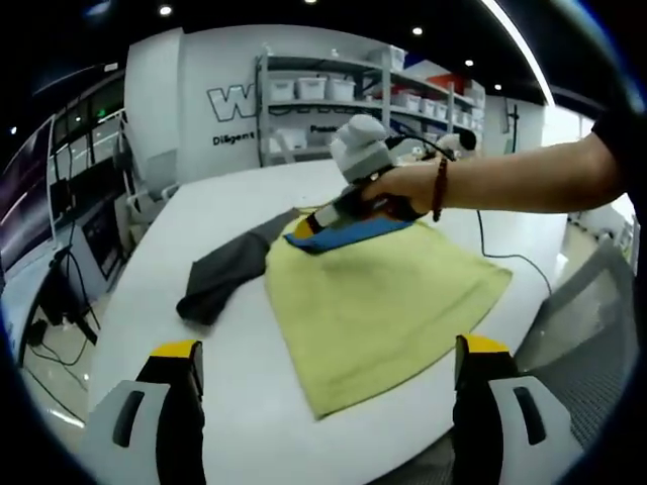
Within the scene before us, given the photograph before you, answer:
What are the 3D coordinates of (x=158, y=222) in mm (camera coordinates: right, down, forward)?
(-522, -59, 509)

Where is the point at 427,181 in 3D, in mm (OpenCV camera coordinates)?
(110, -67, 214)

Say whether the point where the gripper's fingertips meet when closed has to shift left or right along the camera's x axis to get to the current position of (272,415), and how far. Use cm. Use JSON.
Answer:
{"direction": "left", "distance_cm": 4.5}

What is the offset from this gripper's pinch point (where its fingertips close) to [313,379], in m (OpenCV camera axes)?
(-0.010, 0.078, 0.046)

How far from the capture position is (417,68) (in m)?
2.755

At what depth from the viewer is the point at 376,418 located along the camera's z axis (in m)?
0.133

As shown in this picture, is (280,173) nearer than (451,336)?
No

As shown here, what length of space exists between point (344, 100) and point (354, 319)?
2470mm

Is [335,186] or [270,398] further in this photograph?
[335,186]

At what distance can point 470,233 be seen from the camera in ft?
1.333

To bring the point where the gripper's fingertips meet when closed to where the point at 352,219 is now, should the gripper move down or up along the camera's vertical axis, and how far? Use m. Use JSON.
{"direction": "up", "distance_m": 0.080}

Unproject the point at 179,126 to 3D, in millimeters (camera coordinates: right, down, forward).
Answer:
(-1696, -1318, 1757)

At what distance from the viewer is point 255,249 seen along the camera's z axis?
35.8cm

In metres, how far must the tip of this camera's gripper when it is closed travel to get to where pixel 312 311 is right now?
0.126

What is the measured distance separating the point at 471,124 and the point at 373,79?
7.798 feet

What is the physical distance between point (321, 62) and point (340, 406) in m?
2.806

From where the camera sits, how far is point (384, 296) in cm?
26.4

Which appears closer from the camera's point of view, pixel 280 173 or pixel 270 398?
pixel 270 398

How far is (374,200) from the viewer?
0.269 meters

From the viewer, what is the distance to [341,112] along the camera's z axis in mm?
2678

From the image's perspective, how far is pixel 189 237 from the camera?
0.417 metres

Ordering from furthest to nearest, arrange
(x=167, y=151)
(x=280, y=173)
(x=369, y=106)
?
(x=369, y=106) > (x=167, y=151) > (x=280, y=173)

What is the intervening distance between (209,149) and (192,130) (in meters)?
0.340

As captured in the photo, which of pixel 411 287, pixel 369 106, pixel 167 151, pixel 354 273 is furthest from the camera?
pixel 369 106

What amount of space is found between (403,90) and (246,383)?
13.213ft

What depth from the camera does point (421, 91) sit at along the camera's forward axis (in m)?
2.844

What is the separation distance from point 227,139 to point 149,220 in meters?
1.395
